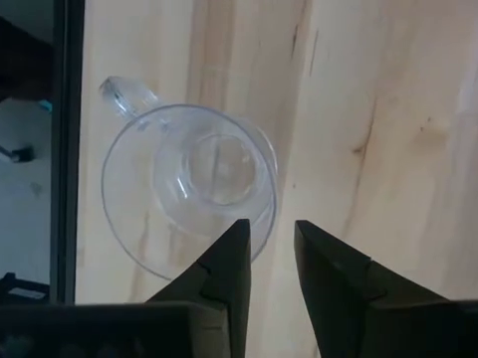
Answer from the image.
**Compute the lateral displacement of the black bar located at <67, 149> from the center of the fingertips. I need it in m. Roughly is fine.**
Left: 0.13 meters.

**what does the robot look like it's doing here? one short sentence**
It seems to be lining up to pick up a clear cup.

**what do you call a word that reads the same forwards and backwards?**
It's called a palindrome.

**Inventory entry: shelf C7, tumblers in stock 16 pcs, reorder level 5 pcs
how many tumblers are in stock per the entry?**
16 pcs

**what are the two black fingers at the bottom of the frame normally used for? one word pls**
Gripping

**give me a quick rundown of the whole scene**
A clear, see-through cup sits on a light wooden surface with visible grain, viewed from above. Two black gripper fingers reach in from the bottom of the frame. A dark strip runs down the left side, with a greyish area beyond it.

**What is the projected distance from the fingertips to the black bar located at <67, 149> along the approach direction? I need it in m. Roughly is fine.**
0.12 meters.

